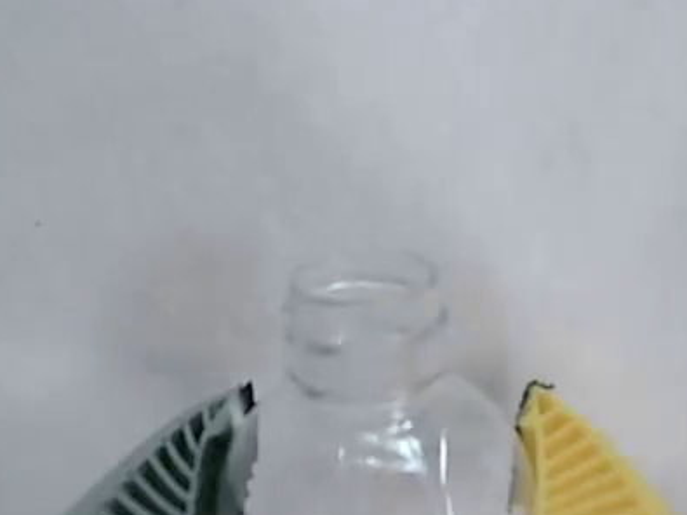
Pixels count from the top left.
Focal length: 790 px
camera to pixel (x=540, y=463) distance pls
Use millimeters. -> Approximately 109 mm.
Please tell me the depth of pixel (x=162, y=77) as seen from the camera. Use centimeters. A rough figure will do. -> Approximately 12 cm.
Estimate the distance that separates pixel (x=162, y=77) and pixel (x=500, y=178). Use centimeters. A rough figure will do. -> Approximately 5 cm.
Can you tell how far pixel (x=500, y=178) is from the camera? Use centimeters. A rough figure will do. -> Approximately 12 cm.
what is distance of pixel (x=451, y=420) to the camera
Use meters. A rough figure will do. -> Approximately 0.11 m.
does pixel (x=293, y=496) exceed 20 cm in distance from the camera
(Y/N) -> N.
